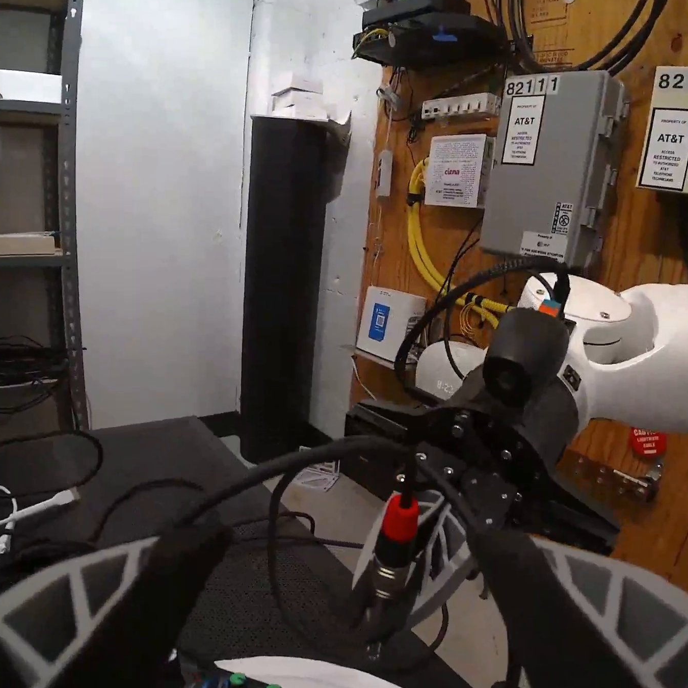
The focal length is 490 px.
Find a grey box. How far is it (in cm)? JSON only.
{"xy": [553, 176], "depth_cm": 91.5}
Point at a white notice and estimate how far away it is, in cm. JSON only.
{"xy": [671, 130], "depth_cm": 74.8}
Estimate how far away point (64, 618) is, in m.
0.073
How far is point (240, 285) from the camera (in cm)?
189.0
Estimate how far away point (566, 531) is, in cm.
22.7
